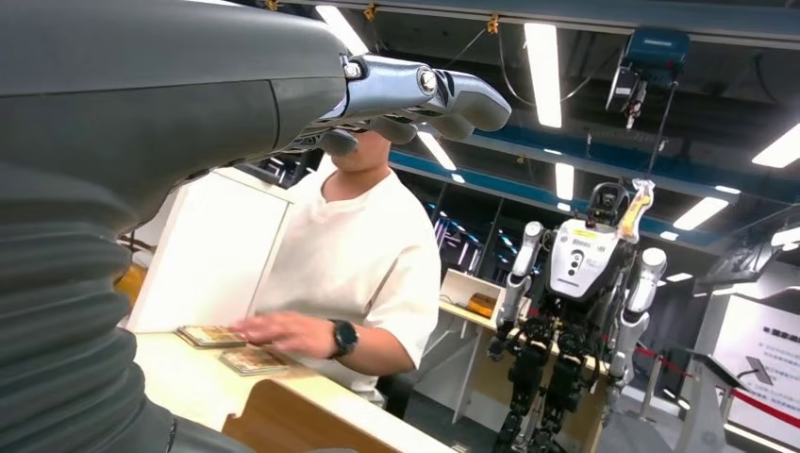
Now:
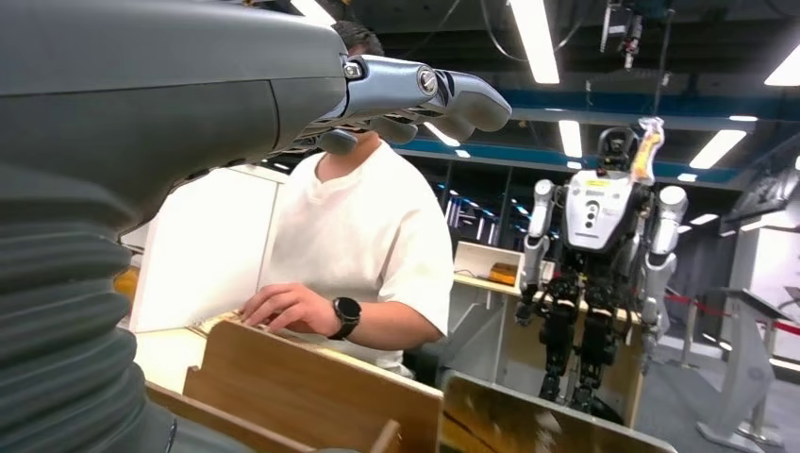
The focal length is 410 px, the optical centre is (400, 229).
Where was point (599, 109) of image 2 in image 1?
[596, 159]
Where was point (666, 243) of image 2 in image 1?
[642, 301]
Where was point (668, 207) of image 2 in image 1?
[648, 267]
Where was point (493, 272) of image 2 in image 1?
[472, 302]
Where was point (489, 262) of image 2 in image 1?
[469, 292]
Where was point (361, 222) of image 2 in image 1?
[360, 247]
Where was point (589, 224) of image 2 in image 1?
[571, 271]
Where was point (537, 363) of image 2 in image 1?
[502, 398]
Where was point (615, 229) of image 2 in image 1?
[595, 281]
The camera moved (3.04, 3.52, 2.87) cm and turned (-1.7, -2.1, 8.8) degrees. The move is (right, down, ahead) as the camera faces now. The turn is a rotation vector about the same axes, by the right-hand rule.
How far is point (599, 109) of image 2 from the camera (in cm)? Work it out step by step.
Same point in image 1: (596, 159)
Lens distortion: small
With the camera's turn undone = (596, 159) rotated by (1.7, 2.1, -8.8) degrees = (602, 114)
Parallax in y = 114 - 109 = 5 px, too small to triangulate
Depth ≈ 385.9 cm
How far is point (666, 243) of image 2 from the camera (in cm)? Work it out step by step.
Same point in image 1: (642, 301)
Lens distortion: small
With the camera's turn undone = (642, 301) rotated by (1.7, 2.1, -8.8) degrees = (669, 250)
Parallax in y = 250 - 243 = 7 px, too small to triangulate
Depth ≈ 163.7 cm
